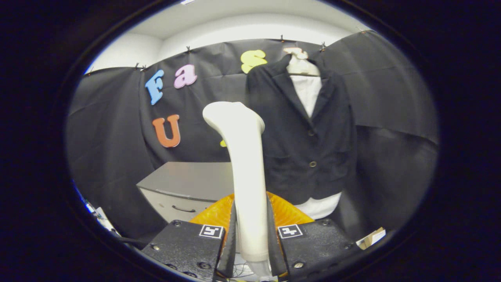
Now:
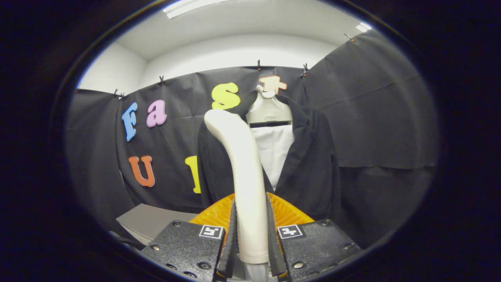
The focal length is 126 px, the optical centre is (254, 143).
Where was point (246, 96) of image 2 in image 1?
[283, 57]
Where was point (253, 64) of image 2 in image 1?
[276, 37]
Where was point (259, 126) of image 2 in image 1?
[296, 75]
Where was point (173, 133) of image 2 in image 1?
[204, 90]
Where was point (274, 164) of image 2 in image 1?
[308, 101]
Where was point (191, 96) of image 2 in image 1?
[221, 60]
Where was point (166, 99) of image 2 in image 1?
[195, 63]
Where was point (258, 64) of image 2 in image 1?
[281, 38]
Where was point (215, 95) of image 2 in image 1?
[244, 59]
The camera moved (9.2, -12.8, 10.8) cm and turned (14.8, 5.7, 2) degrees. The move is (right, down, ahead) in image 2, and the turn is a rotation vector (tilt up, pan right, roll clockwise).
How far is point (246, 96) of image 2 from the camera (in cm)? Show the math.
Same point in image 1: (283, 57)
Lens distortion: too large to triangulate
Depth by eye: about 36.9 cm
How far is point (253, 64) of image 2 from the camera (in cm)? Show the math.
Same point in image 1: (276, 37)
Lens distortion: too large to triangulate
Depth by eye: about 80.4 cm
